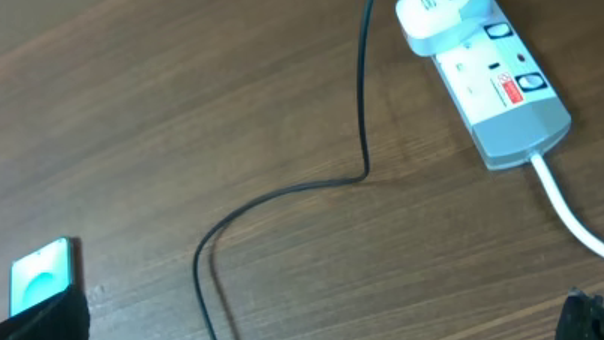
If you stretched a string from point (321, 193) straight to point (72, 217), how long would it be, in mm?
256 millimeters
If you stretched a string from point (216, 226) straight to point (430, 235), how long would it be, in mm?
175 millimeters
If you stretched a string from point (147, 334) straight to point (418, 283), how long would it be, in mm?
221 millimeters
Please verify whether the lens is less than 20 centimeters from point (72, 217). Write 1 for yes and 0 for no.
0
